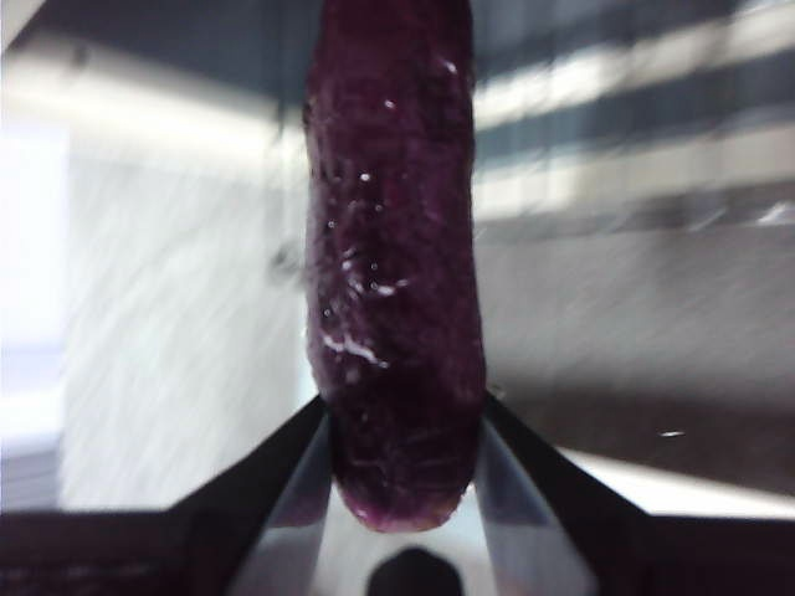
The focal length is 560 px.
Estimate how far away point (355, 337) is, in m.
0.104
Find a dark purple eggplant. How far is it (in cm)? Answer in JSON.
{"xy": [395, 347], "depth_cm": 10.3}
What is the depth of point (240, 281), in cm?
42.4
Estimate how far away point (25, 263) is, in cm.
67.8
